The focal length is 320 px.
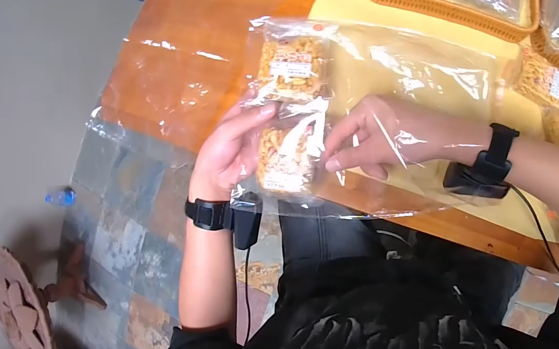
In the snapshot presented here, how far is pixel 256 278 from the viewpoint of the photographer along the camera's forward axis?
113.3cm

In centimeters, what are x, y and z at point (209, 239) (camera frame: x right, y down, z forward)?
(-9.0, 7.9, 39.2)

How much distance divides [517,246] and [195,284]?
429 mm

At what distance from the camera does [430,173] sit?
0.328 meters

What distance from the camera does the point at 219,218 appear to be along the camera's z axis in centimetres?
39.1

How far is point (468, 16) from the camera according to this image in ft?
1.060

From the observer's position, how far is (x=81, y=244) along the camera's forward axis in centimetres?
130.5

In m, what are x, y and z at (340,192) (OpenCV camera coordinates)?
(0.071, 0.021, 0.366)

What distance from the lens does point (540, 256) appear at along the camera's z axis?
31.2cm

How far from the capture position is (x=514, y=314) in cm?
89.5

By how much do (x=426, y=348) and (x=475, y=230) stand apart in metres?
0.180

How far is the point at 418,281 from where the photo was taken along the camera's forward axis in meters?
0.431

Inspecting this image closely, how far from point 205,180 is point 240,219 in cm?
6.2

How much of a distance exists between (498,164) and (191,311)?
41.2 centimetres

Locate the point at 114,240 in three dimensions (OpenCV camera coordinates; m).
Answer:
(-0.774, 0.276, 1.312)

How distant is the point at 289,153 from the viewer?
1.107ft

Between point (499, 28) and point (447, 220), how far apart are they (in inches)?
10.59

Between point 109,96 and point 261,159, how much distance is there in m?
0.314
